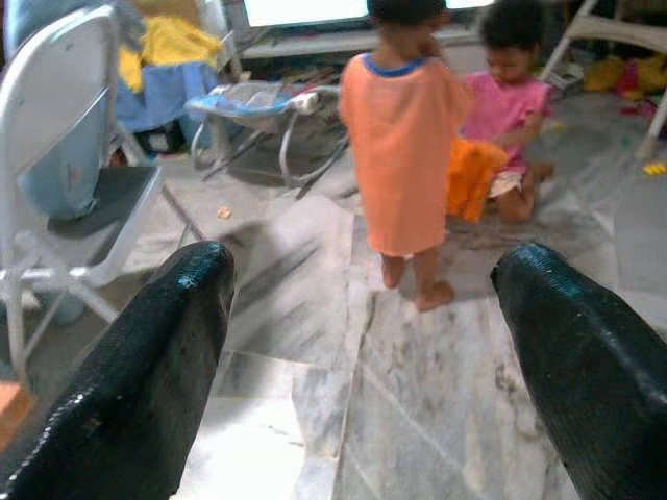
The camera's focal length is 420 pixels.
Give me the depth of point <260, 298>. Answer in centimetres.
118

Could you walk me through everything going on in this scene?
Two small children are on a grey marble floor, one standing in a long orange top and the other low to the ground in a pink top beside some orange cloth. A folding chair stands on the left, with colourful cloths and clutter around the room. Two dark, shiny gripper fingers reach in from the bottom corners.

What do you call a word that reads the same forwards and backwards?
A palindrome

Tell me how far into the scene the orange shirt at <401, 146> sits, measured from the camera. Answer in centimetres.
81

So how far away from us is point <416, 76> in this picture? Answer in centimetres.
74

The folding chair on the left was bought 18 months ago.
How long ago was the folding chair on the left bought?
18 months ago

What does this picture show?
It shows two young children in a cluttered room with a marble floor, seen between the two dark fingers of a gripper.

